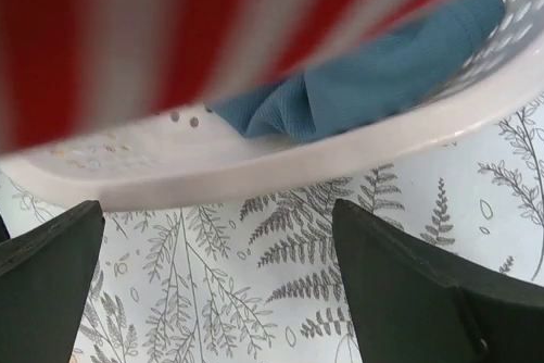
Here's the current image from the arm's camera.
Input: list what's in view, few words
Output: white basket, blue cloth, red-and-white striped item, leaf-print surface, dark gripper fingers
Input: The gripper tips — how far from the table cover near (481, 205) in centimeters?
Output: 12.5
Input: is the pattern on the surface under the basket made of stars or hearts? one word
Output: Leaves
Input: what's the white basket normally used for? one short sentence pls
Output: It's normally used for holding or carrying things such as laundry.
